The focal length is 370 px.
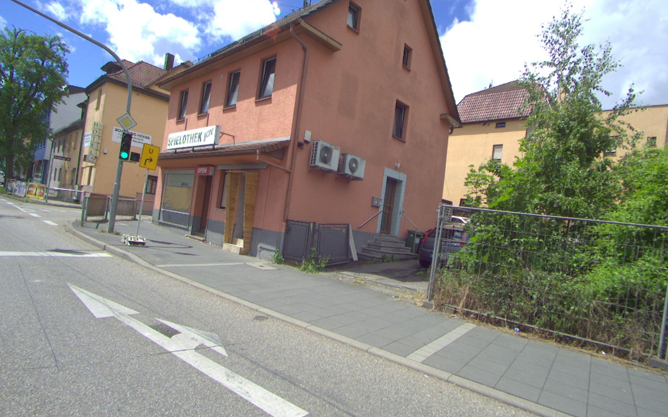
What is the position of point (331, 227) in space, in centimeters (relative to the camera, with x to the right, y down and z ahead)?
(-6, 60, 1197)

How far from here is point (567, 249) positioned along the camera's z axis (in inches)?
318

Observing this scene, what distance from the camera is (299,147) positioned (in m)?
10.9

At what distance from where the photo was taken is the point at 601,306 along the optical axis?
565 centimetres

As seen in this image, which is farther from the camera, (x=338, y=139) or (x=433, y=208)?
(x=433, y=208)

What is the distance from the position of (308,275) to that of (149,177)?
2353 centimetres

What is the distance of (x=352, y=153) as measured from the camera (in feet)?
41.0

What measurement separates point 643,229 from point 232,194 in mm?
10592

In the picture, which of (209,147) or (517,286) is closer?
(517,286)

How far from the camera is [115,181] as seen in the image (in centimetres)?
2661

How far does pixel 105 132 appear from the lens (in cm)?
2605

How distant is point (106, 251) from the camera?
9282mm

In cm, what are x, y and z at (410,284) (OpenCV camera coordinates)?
(195, 186, 936)

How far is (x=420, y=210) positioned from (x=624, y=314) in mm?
9843

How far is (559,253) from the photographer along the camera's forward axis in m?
7.81

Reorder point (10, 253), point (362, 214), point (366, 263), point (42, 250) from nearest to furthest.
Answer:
point (10, 253) < point (42, 250) < point (366, 263) < point (362, 214)

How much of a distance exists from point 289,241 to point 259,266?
4.79ft

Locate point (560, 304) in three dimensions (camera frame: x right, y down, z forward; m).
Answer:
(3.70, 1.50, 5.92)

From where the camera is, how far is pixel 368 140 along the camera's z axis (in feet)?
42.8

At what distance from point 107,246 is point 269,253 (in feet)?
13.2

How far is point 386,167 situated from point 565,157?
21.4ft

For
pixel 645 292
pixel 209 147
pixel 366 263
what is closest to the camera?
pixel 645 292

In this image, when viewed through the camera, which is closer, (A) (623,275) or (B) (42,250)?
(A) (623,275)
